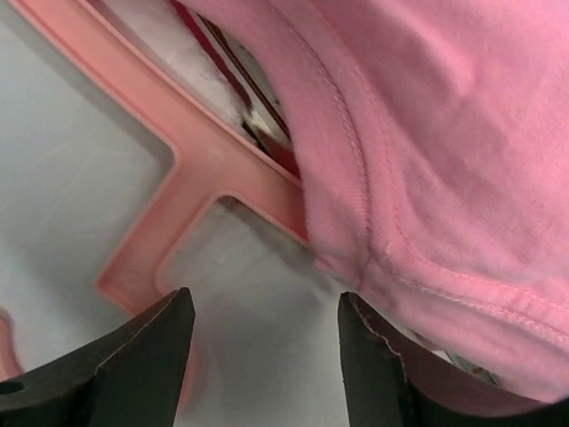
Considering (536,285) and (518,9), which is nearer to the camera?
(518,9)

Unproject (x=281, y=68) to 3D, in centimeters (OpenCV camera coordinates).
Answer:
(-0.1, -3.8, 13.0)

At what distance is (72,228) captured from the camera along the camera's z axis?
159 millimetres

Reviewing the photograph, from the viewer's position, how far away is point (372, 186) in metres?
0.130

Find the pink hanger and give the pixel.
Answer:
(205,165)

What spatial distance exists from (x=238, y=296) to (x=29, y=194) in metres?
0.075

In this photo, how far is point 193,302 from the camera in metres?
0.164

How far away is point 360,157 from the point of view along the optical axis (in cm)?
13.1

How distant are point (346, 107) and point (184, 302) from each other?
0.243 ft

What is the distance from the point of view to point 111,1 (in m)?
0.150

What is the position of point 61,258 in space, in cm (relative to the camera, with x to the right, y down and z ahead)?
(-7.4, 1.5, 16.0)

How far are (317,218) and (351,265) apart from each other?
1.7cm

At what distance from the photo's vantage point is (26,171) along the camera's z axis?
0.156 m

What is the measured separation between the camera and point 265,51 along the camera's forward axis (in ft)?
0.427

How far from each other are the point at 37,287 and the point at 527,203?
15.3cm

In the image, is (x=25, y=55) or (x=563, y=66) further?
(x=25, y=55)

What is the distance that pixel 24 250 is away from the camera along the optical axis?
159mm

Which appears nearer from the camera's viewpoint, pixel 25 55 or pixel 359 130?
pixel 359 130
